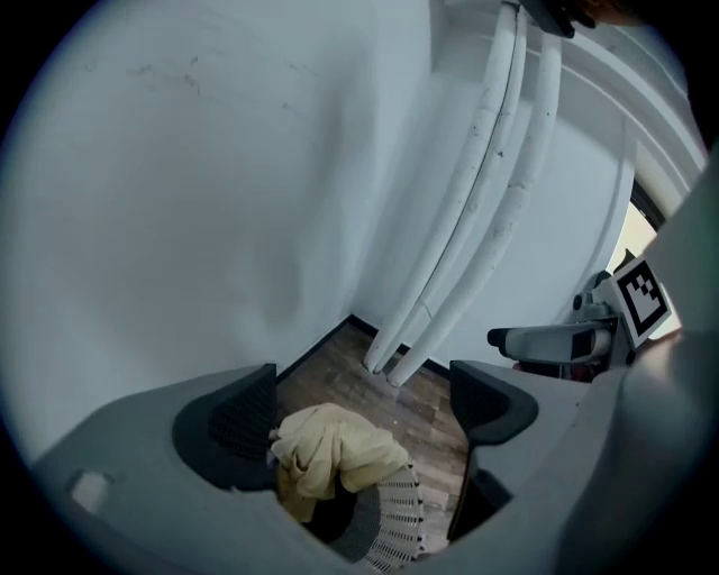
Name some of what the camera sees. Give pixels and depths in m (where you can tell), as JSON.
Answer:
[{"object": "white pipes", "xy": [469, 222], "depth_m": 0.492}, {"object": "laundry basket", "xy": [393, 519]}, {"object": "crumpled yellow garment", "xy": [334, 449]}]

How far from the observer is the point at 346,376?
0.792 metres

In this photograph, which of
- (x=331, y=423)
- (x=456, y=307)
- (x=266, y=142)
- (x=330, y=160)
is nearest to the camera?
(x=266, y=142)

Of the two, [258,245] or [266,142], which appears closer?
[266,142]

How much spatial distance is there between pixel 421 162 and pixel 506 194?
420 millimetres

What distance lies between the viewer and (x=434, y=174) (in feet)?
2.174

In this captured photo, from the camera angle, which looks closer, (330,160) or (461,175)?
(330,160)

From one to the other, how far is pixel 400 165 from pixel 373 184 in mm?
236

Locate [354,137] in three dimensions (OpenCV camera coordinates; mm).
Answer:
(-23, -407, 388)

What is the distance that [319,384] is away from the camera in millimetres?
711

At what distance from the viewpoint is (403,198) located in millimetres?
752

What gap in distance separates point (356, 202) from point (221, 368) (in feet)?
2.181

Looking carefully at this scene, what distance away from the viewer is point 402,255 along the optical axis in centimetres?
84.4

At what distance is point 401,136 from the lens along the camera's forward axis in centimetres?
58.8

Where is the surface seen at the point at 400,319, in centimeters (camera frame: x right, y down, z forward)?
(15.8, 15.3, 69.1)

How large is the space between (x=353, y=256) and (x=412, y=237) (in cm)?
30.7

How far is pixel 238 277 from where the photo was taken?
0.309m

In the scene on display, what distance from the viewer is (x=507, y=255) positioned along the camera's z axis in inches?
24.93
